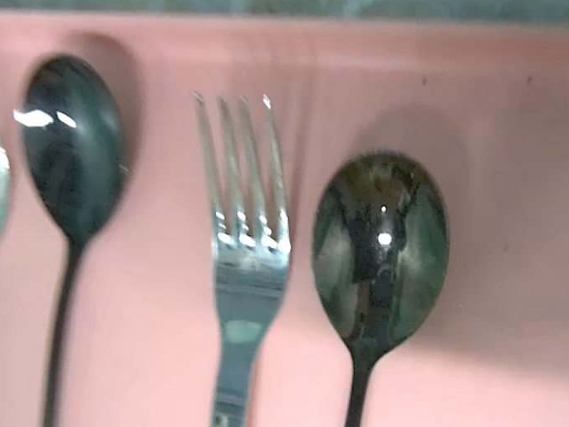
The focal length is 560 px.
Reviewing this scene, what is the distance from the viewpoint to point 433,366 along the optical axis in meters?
0.15

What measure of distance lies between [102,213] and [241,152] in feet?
0.16

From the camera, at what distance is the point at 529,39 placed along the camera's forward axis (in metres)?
0.15

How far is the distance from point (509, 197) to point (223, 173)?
0.265 feet

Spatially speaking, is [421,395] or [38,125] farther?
[38,125]

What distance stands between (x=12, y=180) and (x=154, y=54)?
62mm

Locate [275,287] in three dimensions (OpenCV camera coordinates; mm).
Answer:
(-2, 21, 165)

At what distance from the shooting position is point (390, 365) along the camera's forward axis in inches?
6.16

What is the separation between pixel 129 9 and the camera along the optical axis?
178mm

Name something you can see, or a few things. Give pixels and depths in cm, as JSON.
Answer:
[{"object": "shorter black spoon", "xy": [379, 246], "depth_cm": 15.0}]

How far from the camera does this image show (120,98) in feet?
0.58

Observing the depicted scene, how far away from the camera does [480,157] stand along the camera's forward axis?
15.1 centimetres

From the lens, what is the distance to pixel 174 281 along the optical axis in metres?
0.17

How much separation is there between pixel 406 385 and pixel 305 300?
0.120 feet

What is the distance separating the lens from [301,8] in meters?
0.17

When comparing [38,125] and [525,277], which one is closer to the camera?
[525,277]

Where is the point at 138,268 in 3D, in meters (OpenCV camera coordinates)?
(-0.045, 0.017, 0.175)
